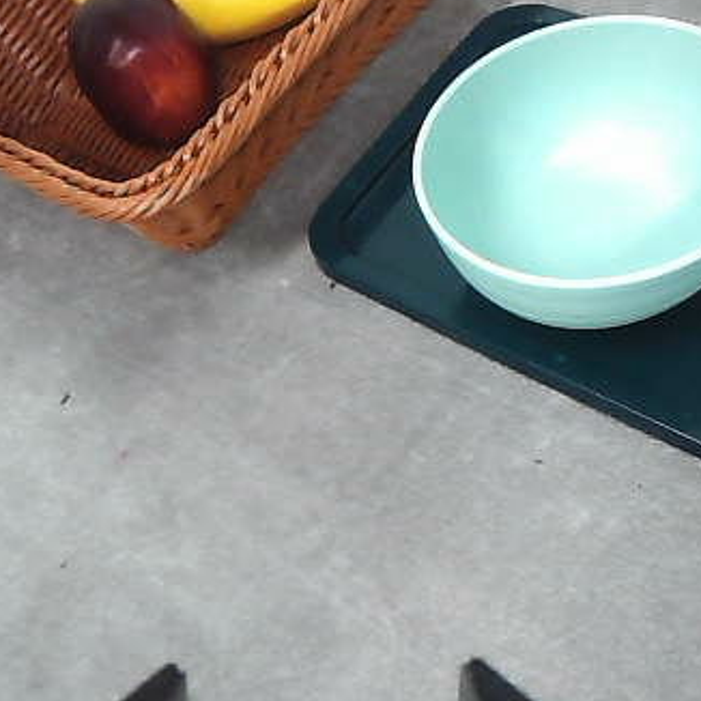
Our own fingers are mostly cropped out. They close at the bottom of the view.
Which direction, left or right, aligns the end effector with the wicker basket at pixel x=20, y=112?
Left.

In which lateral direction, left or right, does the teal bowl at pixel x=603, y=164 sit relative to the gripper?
Right.

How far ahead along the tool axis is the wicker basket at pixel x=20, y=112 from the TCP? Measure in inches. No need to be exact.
About 16 inches.

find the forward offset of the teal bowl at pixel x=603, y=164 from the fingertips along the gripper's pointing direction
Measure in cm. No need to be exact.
About 28 centimetres.

